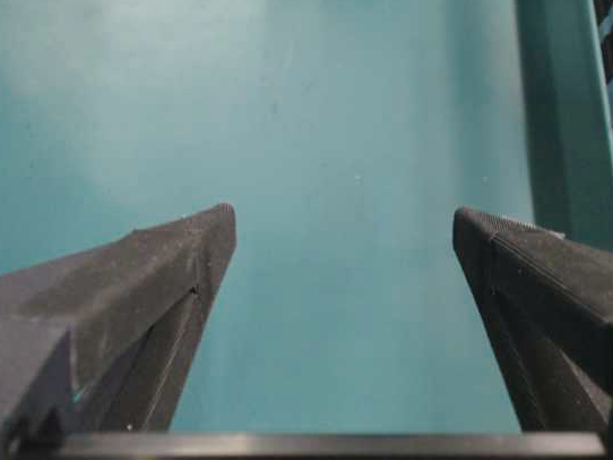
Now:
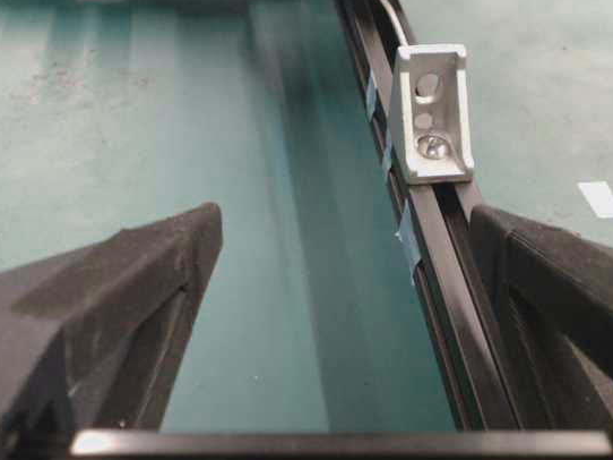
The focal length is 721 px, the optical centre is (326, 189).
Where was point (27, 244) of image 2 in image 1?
[319, 54]
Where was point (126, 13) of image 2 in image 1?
out of view
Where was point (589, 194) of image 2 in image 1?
out of view
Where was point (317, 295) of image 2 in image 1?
[533, 124]
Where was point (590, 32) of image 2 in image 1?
out of view
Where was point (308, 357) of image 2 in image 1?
[524, 171]
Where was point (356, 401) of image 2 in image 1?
[556, 207]
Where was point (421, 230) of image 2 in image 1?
out of view
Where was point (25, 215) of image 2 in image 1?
[314, 29]
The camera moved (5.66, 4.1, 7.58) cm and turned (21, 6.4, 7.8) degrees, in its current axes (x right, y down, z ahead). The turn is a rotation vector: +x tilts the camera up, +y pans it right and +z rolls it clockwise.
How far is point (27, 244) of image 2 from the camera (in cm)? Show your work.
In image 1: (319, 54)
Lens distortion: small
Corrected for the turn = (319, 54) rotated by (-21, -6.4, -7.8) degrees = (237, 329)
Disparity in x = 237 - 27 = 210 px
Pixels from centre = 237 - 326 = -89 px
Depth = (focal length * move right - pixels from centre * move ahead) / disparity = (721 * 5.66 - (-89) * 7.58) / 210 = (4080.86 - (-674.62)) / 210 = 4755.48 / 210 = 22.6 cm
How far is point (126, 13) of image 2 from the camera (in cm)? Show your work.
In image 1: out of view, so can't triangulate
Depth ~ 33.0 cm
